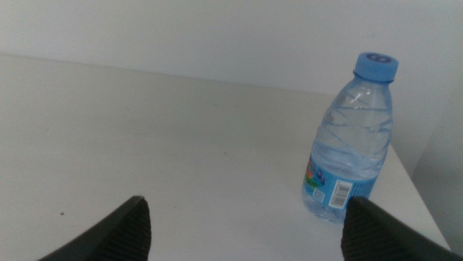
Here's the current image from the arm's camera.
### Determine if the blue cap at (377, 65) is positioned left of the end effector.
no

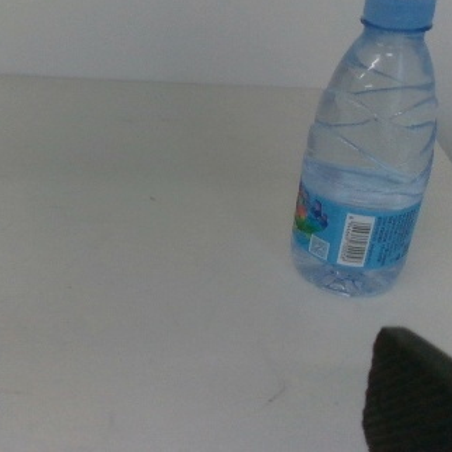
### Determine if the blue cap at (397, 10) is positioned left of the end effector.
no

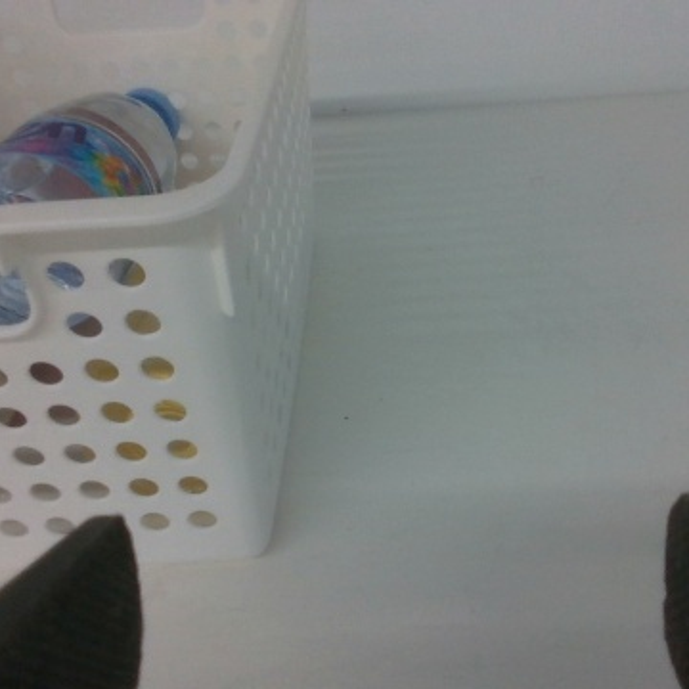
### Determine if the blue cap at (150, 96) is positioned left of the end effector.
yes

